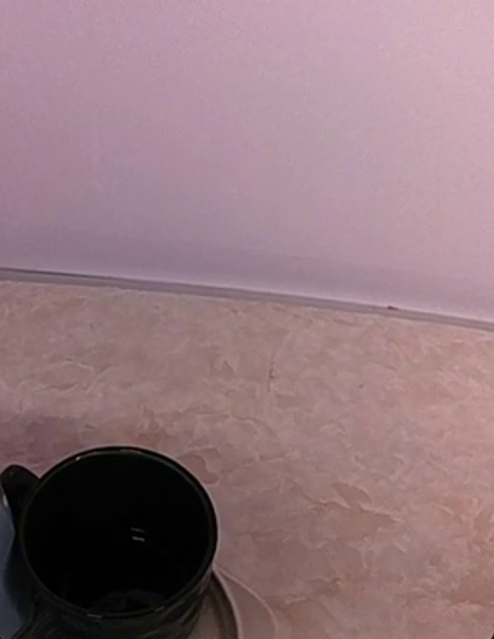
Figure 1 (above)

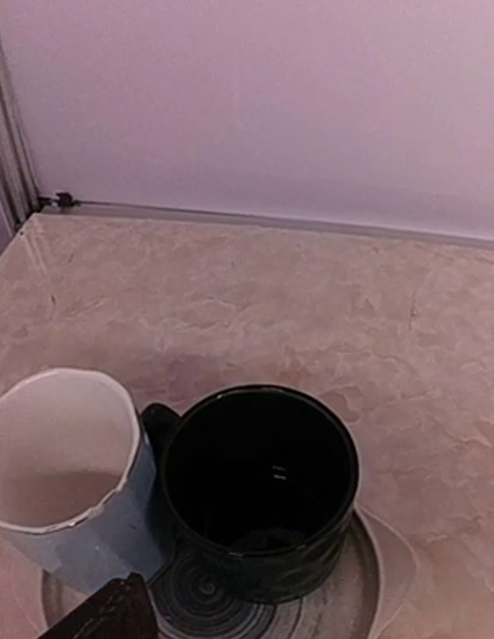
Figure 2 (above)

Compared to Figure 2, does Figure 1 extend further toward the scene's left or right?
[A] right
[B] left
A
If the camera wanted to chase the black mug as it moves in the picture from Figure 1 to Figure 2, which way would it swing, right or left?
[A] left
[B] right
B
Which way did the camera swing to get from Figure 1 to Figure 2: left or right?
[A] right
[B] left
B
